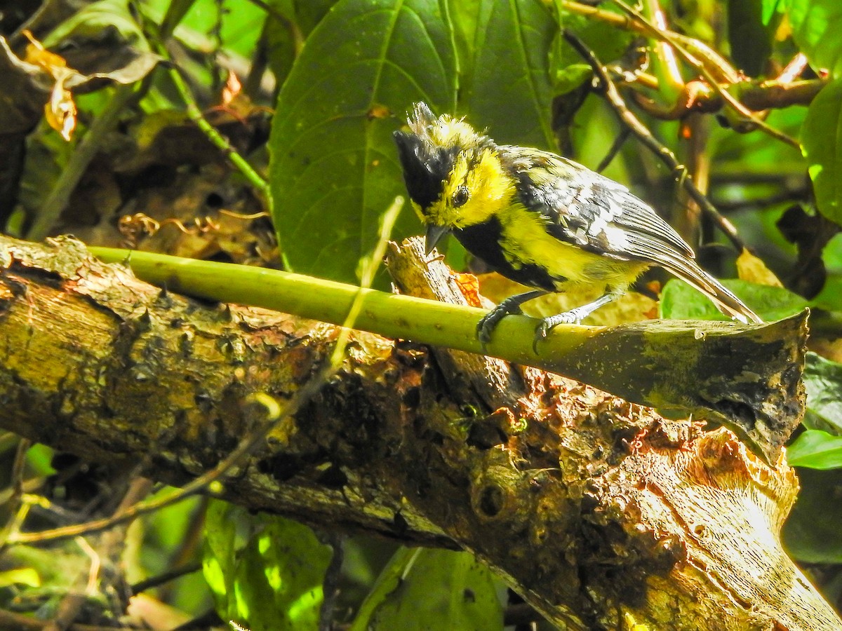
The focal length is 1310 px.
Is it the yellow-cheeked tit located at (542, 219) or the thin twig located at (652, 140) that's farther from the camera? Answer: The thin twig.
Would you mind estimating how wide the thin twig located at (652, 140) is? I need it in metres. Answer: It's about 0.005 metres across.
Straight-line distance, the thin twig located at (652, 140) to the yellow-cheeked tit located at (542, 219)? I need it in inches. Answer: About 3.7 inches, straight-line.
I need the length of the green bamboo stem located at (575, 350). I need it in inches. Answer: 7.6 inches or so.
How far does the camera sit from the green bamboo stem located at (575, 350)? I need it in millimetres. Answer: I'd estimate 354 millimetres.
